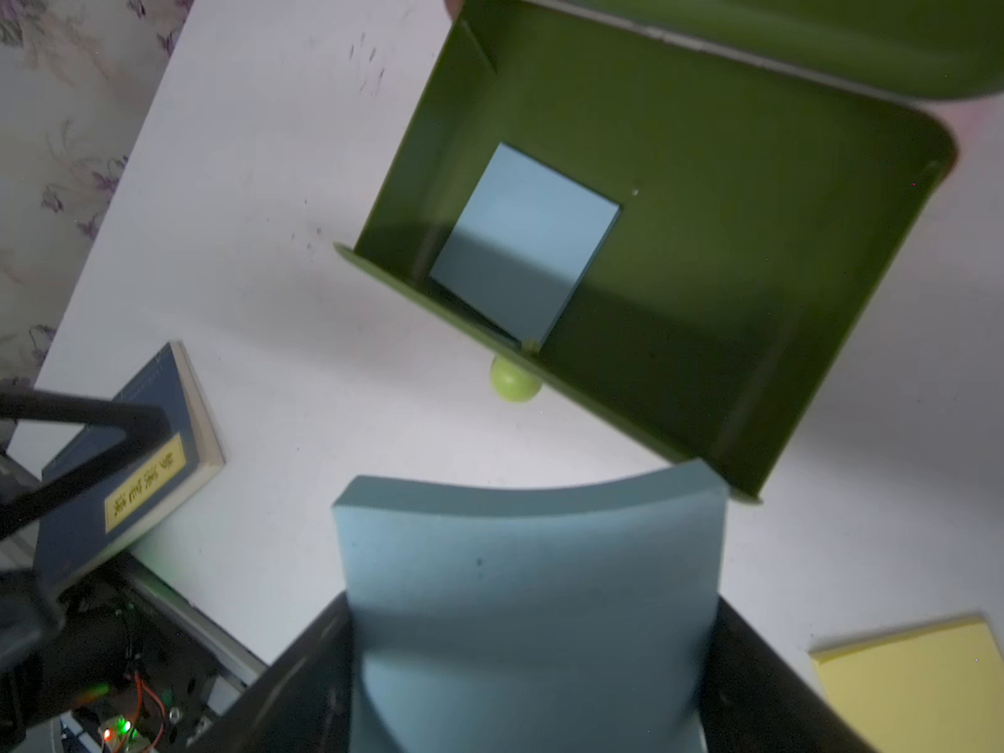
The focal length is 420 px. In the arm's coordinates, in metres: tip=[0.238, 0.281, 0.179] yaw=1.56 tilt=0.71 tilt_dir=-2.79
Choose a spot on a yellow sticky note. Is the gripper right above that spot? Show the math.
Yellow sticky note: pixel (920, 688)
Where the gripper would land: (522, 615)
Error right in the picture ≈ 0.148 m
Error up in the picture ≈ -0.065 m
Picture right, in the arm's axes = (cos(yaw), sin(yaw)) = (cos(1.56), sin(1.56)) = (0.011, 1.000)
Picture up, in the arm's axes = (-sin(yaw), cos(yaw)) = (-1.000, 0.011)
Move = error right * picture right + error up * picture up = 0.148 * (0.011, 1.000) + (-0.065) * (-1.000, 0.011) = (0.067, 0.147) m
Goal = tip + move = (0.238, 0.281) + (0.067, 0.147) = (0.305, 0.428) m
Length of the move = sqrt(0.067^2 + 0.147^2) = 0.162 m
Lined up (within 0.02 m)? 0.162 >= 0.02, so no
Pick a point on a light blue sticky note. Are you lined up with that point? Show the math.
Light blue sticky note: pixel (531, 228)
Where the gripper would land: (522, 615)
Error right in the picture ≈ -0.023 m (as if seen from straight overhead; perspective puts the point's pixel right of the landing spot)
Error up in the picture ≈ 0.139 m
Picture right, in the arm's axes = (cos(yaw), sin(yaw)) = (cos(1.56), sin(1.56)) = (0.011, 1.000)
Picture up, in the arm's axes = (-sin(yaw), cos(yaw)) = (-1.000, 0.011)
Move = error right * picture right + error up * picture up = -0.023 * (0.011, 1.000) + 0.139 * (-1.000, 0.011) = (-0.139, -0.021) m
Goal = tip + move = (0.238, 0.281) + (-0.139, -0.021) = (0.099, 0.260) m
Length of the move = sqrt((-0.139)^2 + (-0.021)^2) = 0.141 m
Lined up (within 0.02 m)? 0.141 >= 0.02, so no
